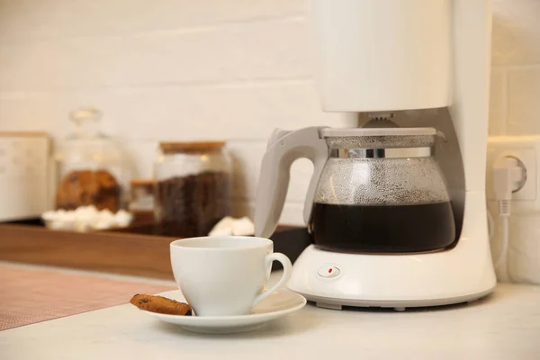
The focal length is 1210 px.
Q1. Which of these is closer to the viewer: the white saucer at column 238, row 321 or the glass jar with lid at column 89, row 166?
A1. white saucer

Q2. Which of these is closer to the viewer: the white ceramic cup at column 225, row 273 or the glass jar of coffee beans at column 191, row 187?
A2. white ceramic cup

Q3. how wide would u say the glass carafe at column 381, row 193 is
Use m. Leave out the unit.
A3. 0.14

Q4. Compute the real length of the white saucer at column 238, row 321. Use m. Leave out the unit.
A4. 0.15

